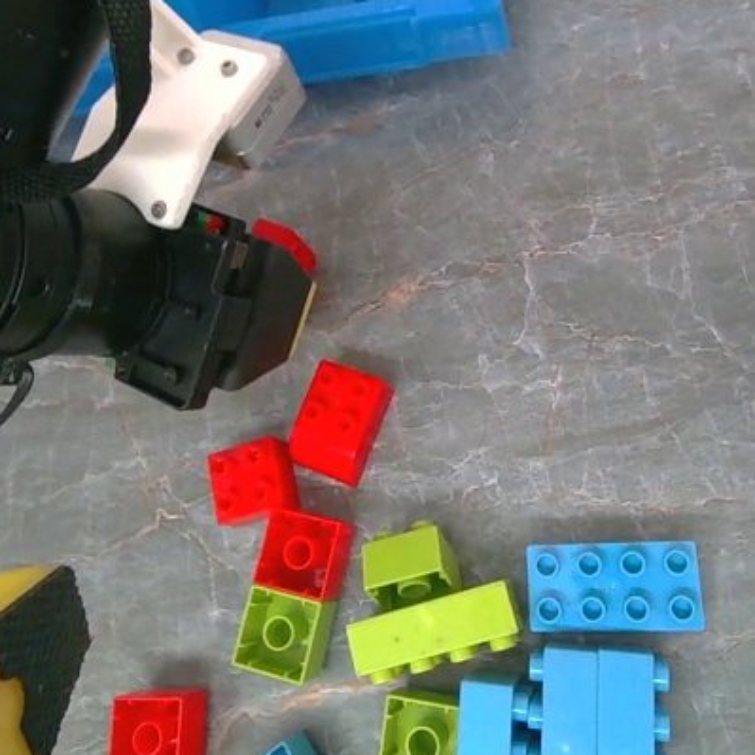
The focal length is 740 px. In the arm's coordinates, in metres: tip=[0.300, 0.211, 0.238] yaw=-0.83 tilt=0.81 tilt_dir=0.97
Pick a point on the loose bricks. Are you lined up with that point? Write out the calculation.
Loose bricks: pixel (614, 585)
Where the gripper would land if it went straight down: (569, 586)
Offset right in the picture ≈ 0.016 m
Offset up in the picture ≈ 0.000 m
Picture right, in the arm's axes = (cos(yaw), sin(yaw)) = (cos(-0.83), sin(-0.83)) = (0.675, -0.738)
Picture up, in the arm's axes = (-sin(yaw), cos(yaw)) = (0.738, 0.675)
Move = offset right × picture right + offset up × picture up = 0.016 × (0.675, -0.738) + 0.000 × (0.738, 0.675) = (0.011, -0.012) m
New position = tip + move = (0.300, 0.211) + (0.011, -0.012) = (0.311, 0.199) m
Length of the move = √(0.011² + (-0.012)²) = 0.016 m
Lined up (within 0.02 m)? 0.016 < 0.02, so yes
